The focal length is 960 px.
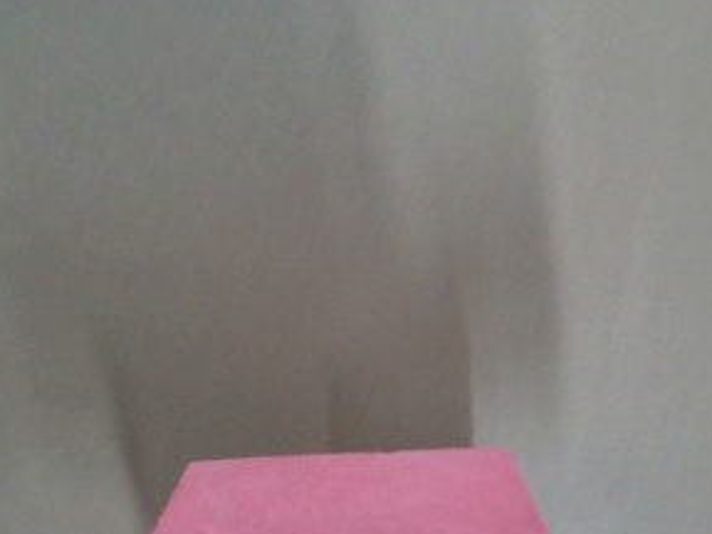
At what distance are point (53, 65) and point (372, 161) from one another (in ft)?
0.210

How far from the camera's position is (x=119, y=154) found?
192mm

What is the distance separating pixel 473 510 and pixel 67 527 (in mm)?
96

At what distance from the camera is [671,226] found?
196mm

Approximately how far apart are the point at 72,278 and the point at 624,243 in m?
0.112

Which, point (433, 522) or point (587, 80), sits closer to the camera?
point (433, 522)

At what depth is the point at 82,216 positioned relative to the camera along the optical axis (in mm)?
193

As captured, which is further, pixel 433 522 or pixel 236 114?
pixel 236 114

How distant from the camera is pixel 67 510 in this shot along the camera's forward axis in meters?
0.199

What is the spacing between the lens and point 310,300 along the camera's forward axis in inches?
7.71

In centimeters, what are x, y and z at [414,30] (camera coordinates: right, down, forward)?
(1.2, -4.6, 19.1)

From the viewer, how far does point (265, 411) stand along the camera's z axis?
198 mm

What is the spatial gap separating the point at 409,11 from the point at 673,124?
0.058m

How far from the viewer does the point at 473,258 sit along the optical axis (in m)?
0.196

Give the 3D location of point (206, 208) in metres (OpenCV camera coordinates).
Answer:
(-0.029, -0.011, 0.194)

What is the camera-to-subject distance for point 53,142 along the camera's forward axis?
0.192 m

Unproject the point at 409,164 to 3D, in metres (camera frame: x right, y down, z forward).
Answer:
(0.011, -0.020, 0.194)

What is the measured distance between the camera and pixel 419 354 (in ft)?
0.647

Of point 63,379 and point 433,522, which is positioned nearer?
point 433,522

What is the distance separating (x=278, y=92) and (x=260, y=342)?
0.050m
